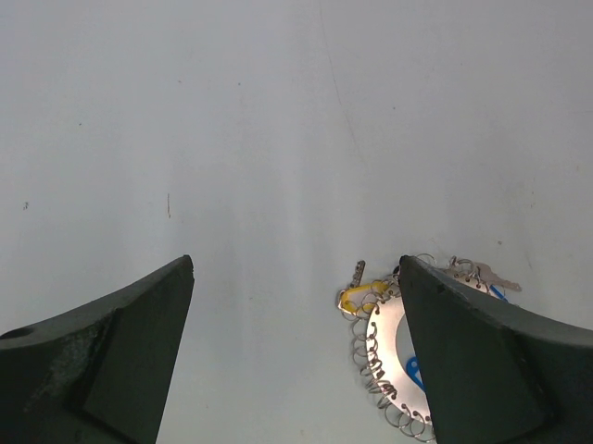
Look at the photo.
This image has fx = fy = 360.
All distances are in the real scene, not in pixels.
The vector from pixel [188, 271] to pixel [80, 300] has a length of 24.0 cm.
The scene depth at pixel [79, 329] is 7.8 cm.
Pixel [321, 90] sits 40.4 cm from the camera.
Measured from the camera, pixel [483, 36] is 44.1 cm away.
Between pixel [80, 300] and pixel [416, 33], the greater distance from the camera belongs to pixel [416, 33].
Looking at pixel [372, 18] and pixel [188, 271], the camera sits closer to pixel [188, 271].
